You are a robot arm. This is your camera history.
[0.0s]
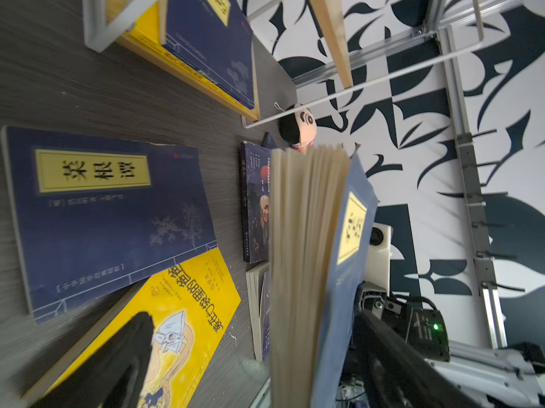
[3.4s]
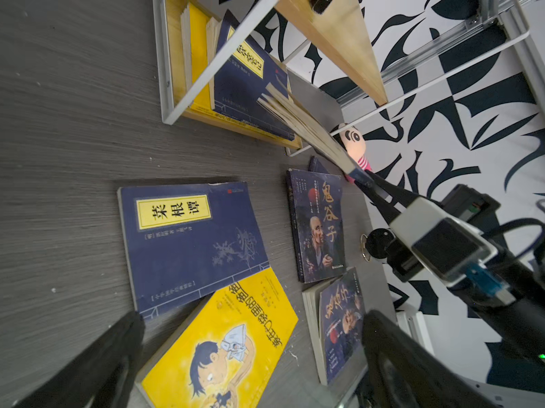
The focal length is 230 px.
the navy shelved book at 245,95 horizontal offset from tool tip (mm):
5 left
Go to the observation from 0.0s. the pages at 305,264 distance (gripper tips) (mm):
34
